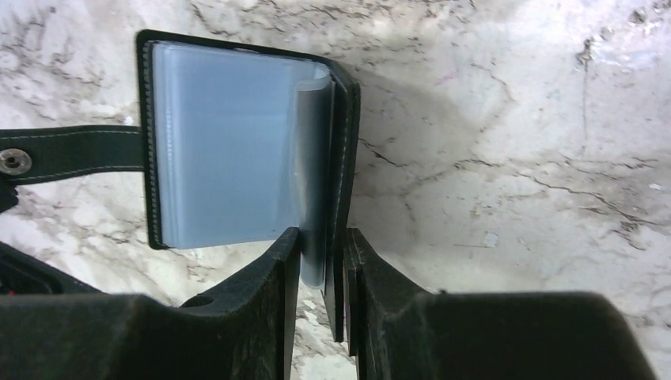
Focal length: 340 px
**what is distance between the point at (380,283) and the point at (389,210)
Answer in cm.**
9.4 centimeters

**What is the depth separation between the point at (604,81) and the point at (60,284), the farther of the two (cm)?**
21.3 centimeters

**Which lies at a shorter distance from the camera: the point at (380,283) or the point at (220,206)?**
the point at (380,283)

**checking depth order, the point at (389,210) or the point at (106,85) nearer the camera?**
the point at (389,210)

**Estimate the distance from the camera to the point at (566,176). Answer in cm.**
14.1 centimeters

